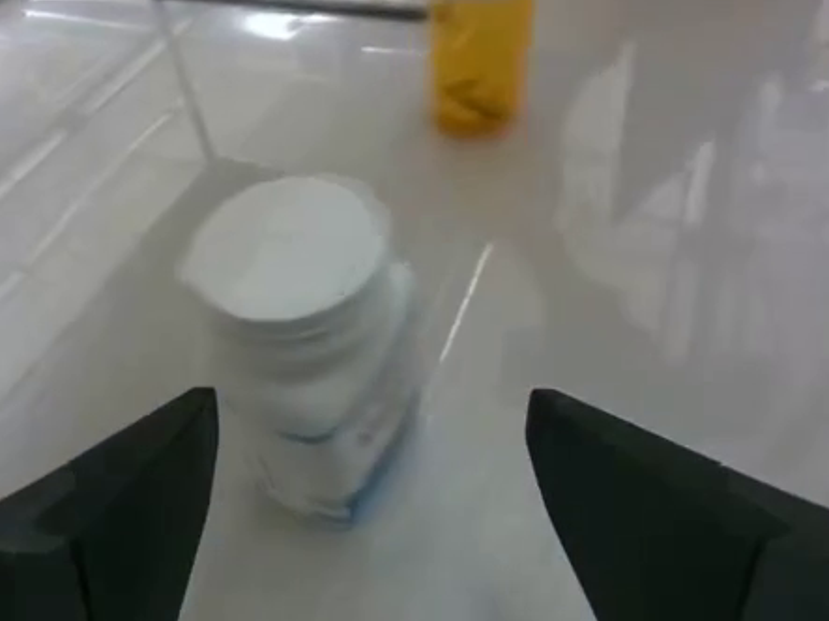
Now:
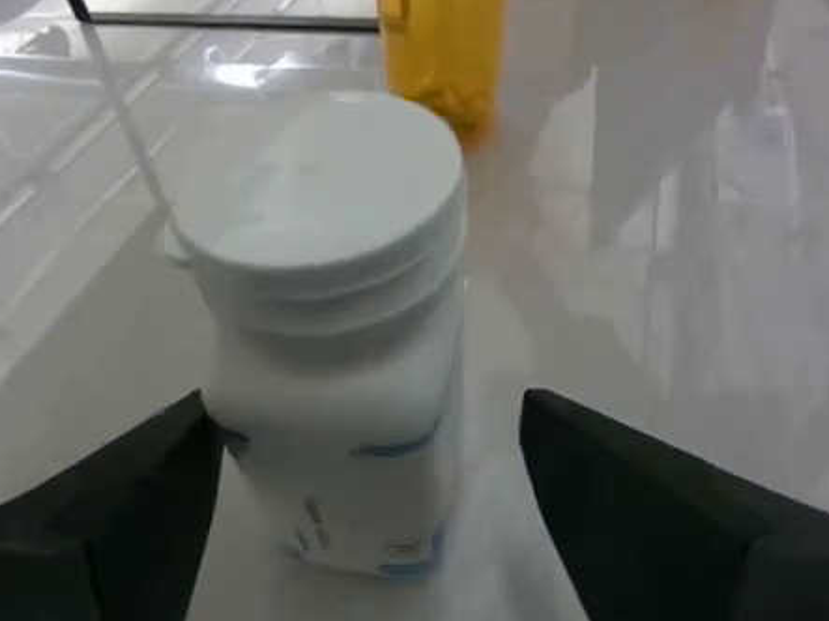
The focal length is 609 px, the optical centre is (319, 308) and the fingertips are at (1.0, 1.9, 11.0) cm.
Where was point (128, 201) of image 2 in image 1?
[157, 152]
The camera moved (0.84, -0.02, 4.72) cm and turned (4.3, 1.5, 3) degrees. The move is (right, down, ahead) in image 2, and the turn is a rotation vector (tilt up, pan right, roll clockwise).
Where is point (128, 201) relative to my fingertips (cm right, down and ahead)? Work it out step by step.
Match in image 1: (157, 152)
Lens distortion: small
With the camera's turn undone = (157, 152) rotated by (-4.3, -1.5, -3) degrees = (136, 208)
Disparity in x = 136 - 128 = 8 px, too small to triangulate
Depth by eye: about 23.3 cm
Right of the camera = (x - centre x) * depth / focal length = (128 - 319) * 23.3 / 609 = -7.3 cm
Down from the camera = (y - centre y) * depth / focal length = (201 - 308) * 23.3 / 609 = -4.1 cm
Offset = (right, down, depth) - fingertips = (-7.3, -4.1, 23.3) - (1.0, 1.9, 11.0) = (-8.3, -6.0, 12.3) cm
Is that point where the fingertips would close? no
